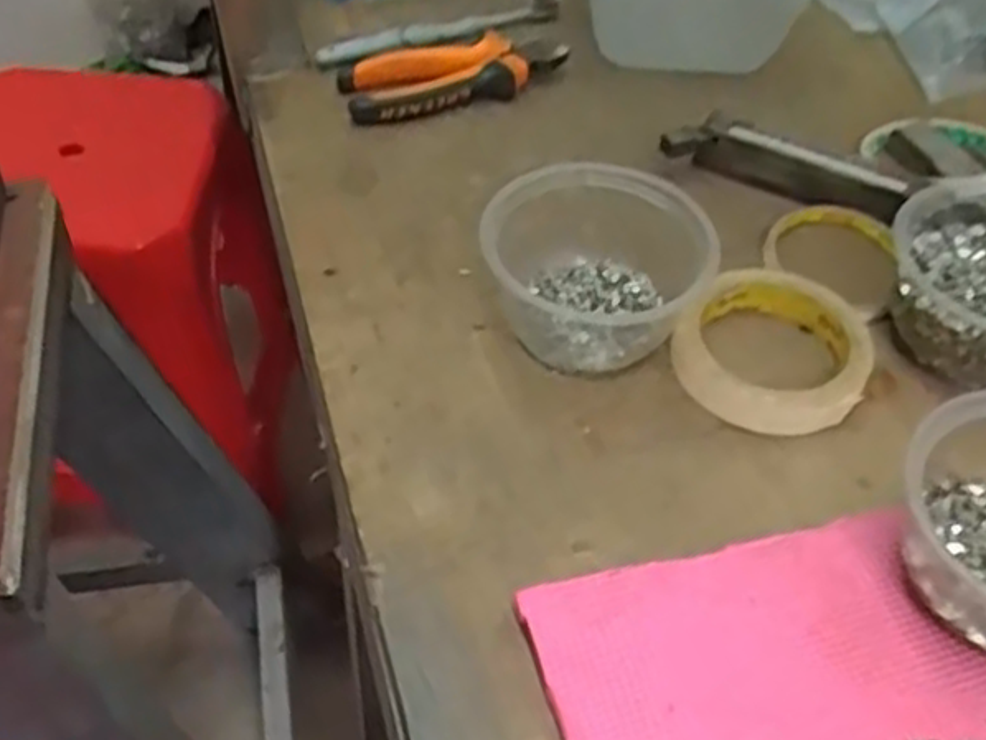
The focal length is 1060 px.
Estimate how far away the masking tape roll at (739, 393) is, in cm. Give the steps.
Edges: (671, 351), (875, 351)
Actual size across the view ≈ 10.5 cm
Apparent size = 875 - 671 = 204 px
Depth = focal length * actual size / apparent size = 1060 * 10.5 / 204 = 54.6 cm
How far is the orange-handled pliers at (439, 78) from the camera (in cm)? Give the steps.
Edges: (341, 93), (570, 49)
Actual size across the view ≈ 15.0 cm
Apparent size = sqrt((570 - 341)^2 + (93 - 49)^2) = 233 px
Depth = focal length * actual size / apparent size = 1060 * 15.0 / 233 = 68.2 cm
